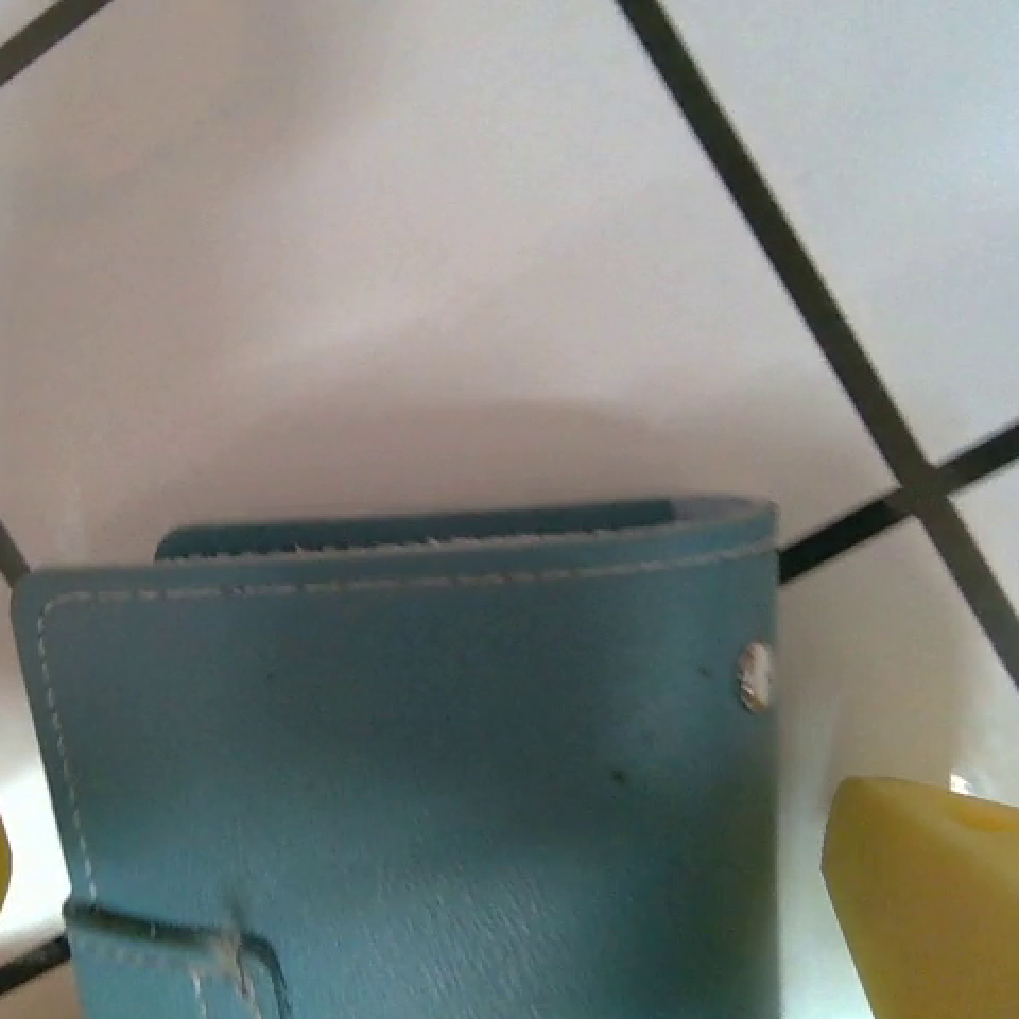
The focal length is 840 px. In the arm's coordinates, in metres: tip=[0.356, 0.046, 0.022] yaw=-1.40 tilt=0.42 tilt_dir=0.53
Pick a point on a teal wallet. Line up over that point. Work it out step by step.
Teal wallet: at (417, 744)
Where the gripper would land: (412, 828)
Gap right in the image ≈ 0.002 m
Gap up in the image ≈ 0.013 m
Image right, in the arm's axes = (cos(yaw), sin(yaw)) = (cos(-1.40), sin(-1.40)) = (0.170, -0.985)
Image up, in the arm's axes = (-sin(yaw), cos(yaw)) = (0.985, 0.170)
Move = gap right × image right + gap up × image up = 0.002 × (0.170, -0.985) + 0.013 × (0.985, 0.170) = (0.013, 0.000) m
Goal = tip + move = (0.356, 0.046) + (0.013, 0.000) = (0.369, 0.046) m
Distance to move = √(0.013² + 0.000²) = 0.013 m
Lined up already (within 0.02 m)? 0.013 < 0.02, so yes
